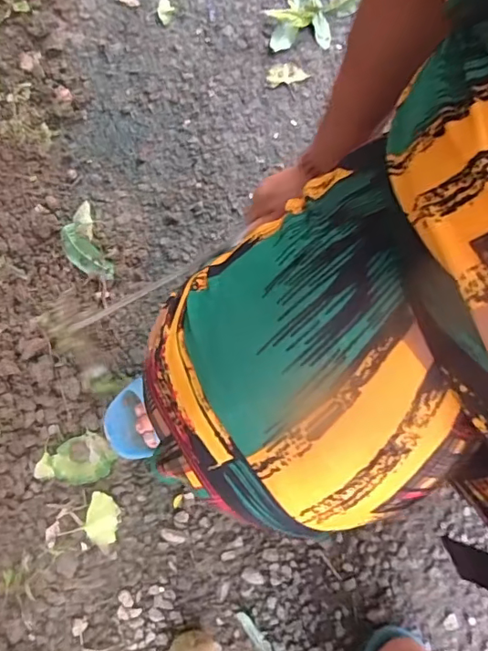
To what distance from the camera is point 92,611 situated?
0.525 metres

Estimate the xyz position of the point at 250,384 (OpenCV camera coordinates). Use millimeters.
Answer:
(0, 20, 182)

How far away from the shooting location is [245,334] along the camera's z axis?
18.8cm

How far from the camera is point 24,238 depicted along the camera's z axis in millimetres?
600

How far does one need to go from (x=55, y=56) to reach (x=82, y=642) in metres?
0.722

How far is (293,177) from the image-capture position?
1.667 feet

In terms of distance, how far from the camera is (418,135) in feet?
0.624

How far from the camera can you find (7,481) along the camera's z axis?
52.4 centimetres

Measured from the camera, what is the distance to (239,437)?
0.187 meters

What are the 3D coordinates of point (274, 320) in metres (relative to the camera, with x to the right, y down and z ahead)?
(0.008, -0.002, 0.185)

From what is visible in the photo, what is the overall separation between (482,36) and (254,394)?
0.135 metres

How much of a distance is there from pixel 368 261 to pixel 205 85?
1.984 ft

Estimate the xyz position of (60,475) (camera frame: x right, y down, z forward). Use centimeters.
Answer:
(-20.8, 16.5, 54.1)

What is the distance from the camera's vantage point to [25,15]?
0.661 meters

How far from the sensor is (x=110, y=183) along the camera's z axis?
2.123ft

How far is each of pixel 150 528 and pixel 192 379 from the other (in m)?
0.424
